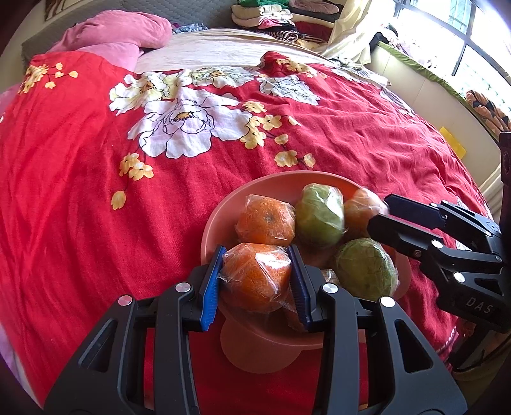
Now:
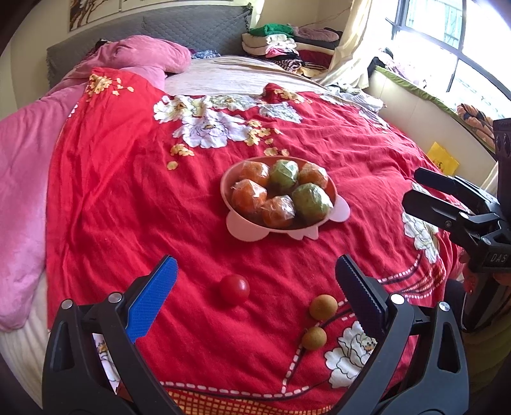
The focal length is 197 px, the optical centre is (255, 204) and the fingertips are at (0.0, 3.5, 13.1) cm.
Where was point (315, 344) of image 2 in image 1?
out of view
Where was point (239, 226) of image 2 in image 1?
[245, 347]
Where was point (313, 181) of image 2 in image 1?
[369, 229]
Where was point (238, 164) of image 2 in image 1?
[234, 194]
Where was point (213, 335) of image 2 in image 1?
out of view
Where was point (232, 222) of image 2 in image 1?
[231, 341]
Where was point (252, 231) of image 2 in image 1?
[269, 354]
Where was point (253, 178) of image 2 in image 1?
[265, 238]
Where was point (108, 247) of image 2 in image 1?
[57, 353]
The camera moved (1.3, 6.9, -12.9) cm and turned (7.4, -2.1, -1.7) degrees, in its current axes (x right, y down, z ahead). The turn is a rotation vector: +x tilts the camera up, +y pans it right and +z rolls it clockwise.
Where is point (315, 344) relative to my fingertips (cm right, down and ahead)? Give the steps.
Match in image 1: out of view, so can't triangulate
Depth by eye ≈ 13.7 cm
Right of the camera ≈ 5.3 cm
Down from the camera ≈ 12.5 cm
From the fingertips = (right, down, depth) - fingertips = (5.3, 12.5, 13.7) - (0.0, 3.5, 13.1) = (5.3, 9.0, 0.6) cm
Between the fingers? no
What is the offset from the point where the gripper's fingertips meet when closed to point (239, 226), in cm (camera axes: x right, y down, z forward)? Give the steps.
Match in image 1: (245, 347)
Lens distortion: too large to triangulate
Depth by eye ≈ 20.7 cm
Right of the camera = (x - centre x) * depth / focal length = (239 - 255) * 20.7 / 197 = -1.7 cm
Down from the camera = (y - centre y) * depth / focal length = (226 - 204) * 20.7 / 197 = 2.3 cm
From the fingertips = (right, down, depth) - fingertips = (-1.7, 2.3, 20.7) - (0.0, 3.5, 13.1) = (-1.7, -1.2, 7.6) cm
Between the fingers? no
